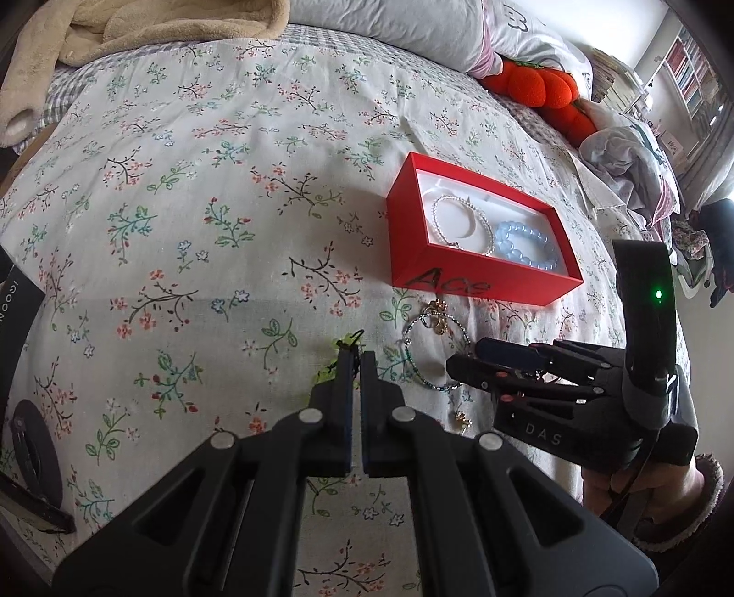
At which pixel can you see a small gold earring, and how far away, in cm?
[461, 418], 17.6 cm

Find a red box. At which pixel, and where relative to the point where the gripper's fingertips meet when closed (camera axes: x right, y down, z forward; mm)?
(482,275), offset (93, -45, 60)

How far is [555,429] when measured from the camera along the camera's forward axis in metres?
0.09

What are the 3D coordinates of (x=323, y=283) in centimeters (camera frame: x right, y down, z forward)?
(-2.0, -0.4, 18.7)

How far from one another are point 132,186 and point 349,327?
215mm

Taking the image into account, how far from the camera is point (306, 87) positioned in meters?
0.31

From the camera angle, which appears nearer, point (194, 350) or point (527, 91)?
point (194, 350)

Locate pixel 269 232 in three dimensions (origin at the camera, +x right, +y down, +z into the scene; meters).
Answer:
(-0.061, -0.041, 0.191)

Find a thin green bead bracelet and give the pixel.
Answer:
(413, 367)

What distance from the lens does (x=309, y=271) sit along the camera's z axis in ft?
0.61

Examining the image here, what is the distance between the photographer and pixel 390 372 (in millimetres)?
176

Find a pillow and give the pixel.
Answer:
(390, 18)

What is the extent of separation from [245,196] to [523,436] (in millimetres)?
239

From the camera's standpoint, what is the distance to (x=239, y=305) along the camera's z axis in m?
0.16

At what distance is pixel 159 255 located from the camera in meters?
0.16

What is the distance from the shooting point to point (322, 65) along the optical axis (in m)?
0.31

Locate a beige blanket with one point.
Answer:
[137,27]

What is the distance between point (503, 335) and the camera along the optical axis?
0.21 m

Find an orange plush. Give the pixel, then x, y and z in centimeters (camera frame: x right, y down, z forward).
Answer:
(545, 87), at (55.5, -58.7, 51.7)

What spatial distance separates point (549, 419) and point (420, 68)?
59.0 cm

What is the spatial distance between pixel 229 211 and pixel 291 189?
0.182 ft

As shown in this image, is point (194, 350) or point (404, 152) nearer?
point (194, 350)

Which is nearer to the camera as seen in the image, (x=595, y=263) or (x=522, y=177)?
(x=595, y=263)
